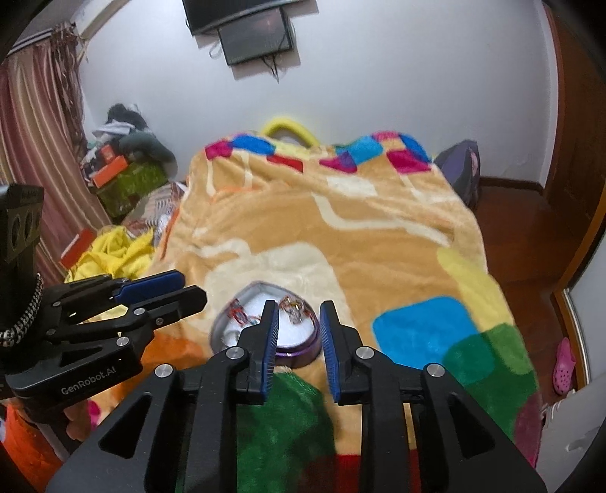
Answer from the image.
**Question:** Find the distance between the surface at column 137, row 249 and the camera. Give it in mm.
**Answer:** around 574 mm

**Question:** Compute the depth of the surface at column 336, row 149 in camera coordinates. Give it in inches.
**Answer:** around 28.9 in

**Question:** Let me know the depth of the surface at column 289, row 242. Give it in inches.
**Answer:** around 12.3 in

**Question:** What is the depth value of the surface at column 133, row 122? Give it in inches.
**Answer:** around 48.7 in

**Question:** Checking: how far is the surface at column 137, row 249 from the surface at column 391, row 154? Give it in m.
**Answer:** around 0.781 m

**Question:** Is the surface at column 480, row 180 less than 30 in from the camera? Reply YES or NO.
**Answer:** NO

